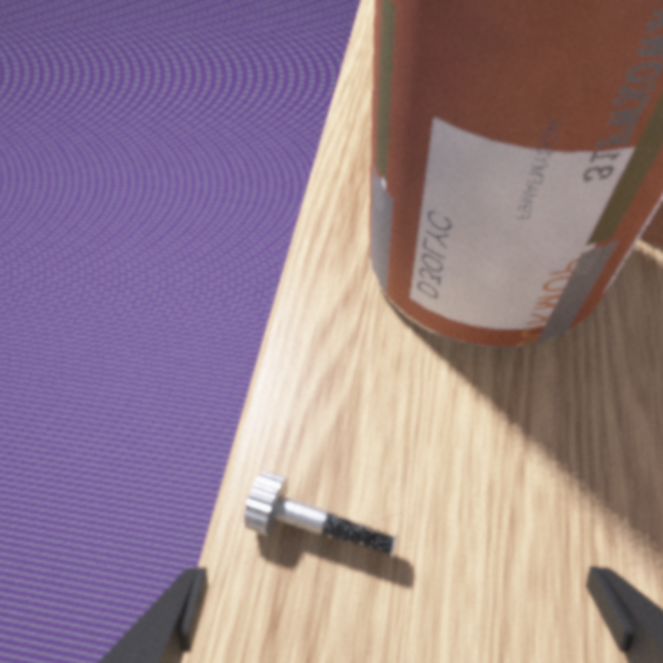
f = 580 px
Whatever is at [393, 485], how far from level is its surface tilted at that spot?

0°

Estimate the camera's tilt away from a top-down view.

33°

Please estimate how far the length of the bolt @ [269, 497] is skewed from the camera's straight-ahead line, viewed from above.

67°

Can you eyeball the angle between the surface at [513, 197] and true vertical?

0°

